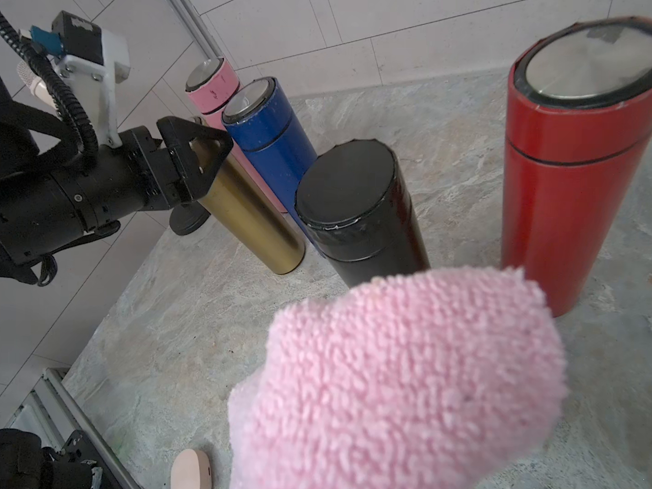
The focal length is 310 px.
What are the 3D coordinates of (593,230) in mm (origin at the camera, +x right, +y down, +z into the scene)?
(170, -8, 197)

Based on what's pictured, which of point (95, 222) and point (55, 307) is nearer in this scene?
point (95, 222)

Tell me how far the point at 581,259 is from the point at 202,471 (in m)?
0.423

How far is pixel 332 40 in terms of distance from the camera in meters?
0.594

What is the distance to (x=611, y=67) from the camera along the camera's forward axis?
14.2cm

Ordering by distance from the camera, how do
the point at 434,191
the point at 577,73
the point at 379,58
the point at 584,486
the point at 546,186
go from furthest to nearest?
1. the point at 379,58
2. the point at 434,191
3. the point at 584,486
4. the point at 546,186
5. the point at 577,73

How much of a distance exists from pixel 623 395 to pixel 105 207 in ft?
1.460

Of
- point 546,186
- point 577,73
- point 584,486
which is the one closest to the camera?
point 577,73

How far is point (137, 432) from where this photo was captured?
0.442 meters

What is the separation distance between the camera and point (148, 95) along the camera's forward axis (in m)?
0.711

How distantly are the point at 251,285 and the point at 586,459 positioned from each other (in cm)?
42.7

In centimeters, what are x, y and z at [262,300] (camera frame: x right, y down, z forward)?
(-9.8, 8.1, 46.9)

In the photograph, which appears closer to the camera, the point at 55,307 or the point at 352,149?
the point at 352,149

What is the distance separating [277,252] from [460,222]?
24.7 cm

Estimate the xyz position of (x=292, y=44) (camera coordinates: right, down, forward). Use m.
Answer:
(-0.068, -0.374, 0.639)

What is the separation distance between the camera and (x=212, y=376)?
435mm

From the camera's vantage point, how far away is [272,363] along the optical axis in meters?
0.056

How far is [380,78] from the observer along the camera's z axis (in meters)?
0.607

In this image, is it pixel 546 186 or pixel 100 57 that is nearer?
pixel 546 186

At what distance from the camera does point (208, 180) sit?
29.3 cm

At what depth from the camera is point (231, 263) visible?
0.546 meters

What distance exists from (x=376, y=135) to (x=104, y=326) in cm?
63.8

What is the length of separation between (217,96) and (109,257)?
505 mm
